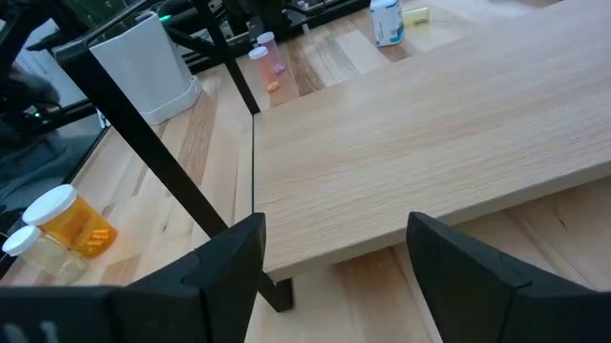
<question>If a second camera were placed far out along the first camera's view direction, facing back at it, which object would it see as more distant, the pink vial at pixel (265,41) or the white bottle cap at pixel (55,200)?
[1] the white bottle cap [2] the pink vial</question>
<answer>[1] the white bottle cap</answer>
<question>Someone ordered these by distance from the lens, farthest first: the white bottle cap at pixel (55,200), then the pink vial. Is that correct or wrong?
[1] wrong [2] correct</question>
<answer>[1] wrong</answer>
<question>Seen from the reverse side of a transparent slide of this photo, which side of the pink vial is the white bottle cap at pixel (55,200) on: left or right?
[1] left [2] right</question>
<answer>[2] right</answer>
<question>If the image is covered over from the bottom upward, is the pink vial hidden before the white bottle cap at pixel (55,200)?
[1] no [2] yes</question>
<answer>[1] no</answer>
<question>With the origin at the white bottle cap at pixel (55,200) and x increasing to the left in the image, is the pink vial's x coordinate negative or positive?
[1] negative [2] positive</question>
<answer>[1] negative</answer>
